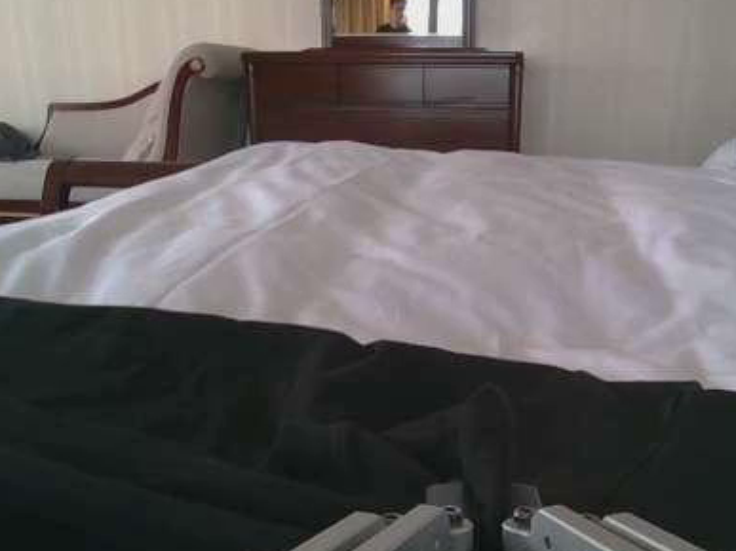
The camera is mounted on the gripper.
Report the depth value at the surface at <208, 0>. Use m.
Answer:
3.70
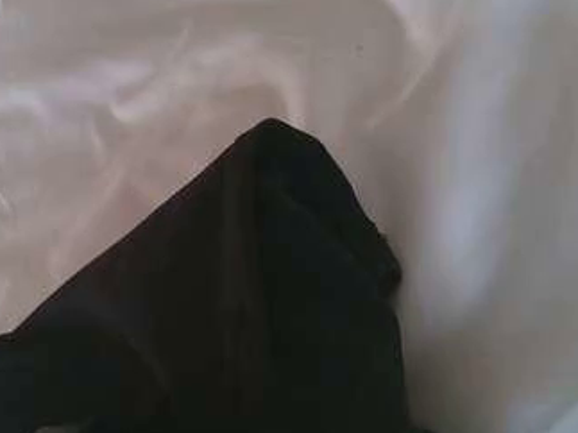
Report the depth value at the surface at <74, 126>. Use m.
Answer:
0.40
